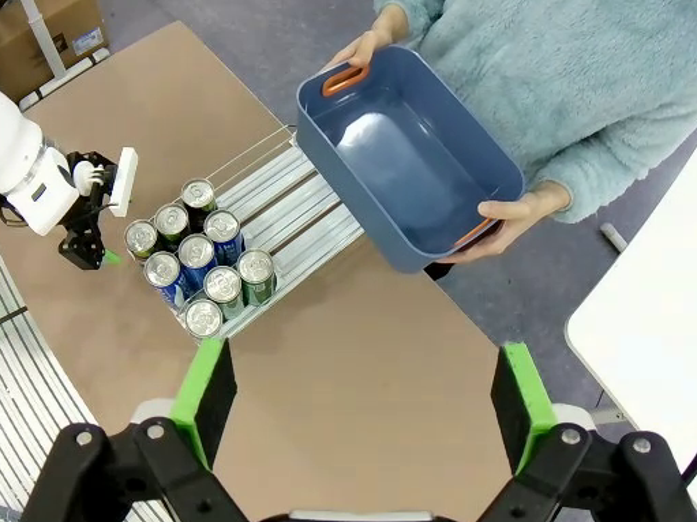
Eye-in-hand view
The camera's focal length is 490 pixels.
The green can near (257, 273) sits 66.7 cm from the camera.
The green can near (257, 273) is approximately 4.6 cm in width.
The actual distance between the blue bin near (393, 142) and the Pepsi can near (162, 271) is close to 37.8 cm.
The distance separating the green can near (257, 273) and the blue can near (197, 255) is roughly 8.9 cm.
